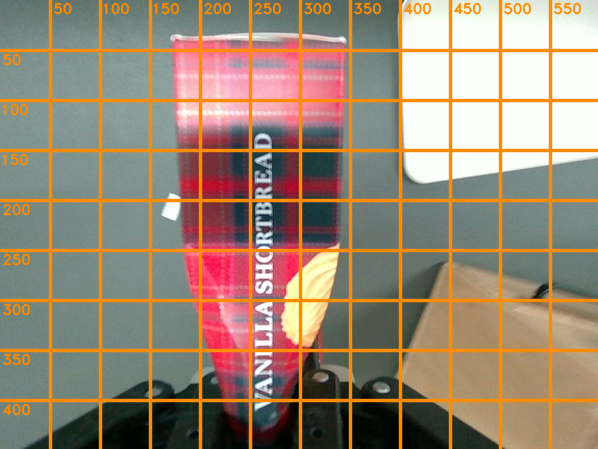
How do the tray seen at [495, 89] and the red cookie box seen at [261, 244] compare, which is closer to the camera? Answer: red cookie box
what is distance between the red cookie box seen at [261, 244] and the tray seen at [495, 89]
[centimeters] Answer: 57.5
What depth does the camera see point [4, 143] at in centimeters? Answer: 48.0
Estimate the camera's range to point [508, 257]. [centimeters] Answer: 62.5
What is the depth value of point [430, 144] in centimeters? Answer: 54.8
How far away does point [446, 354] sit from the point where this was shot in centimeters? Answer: 54.5
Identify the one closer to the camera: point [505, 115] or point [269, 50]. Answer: point [269, 50]
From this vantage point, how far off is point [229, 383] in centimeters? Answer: 10.1
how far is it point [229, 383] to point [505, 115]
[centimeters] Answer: 60.1
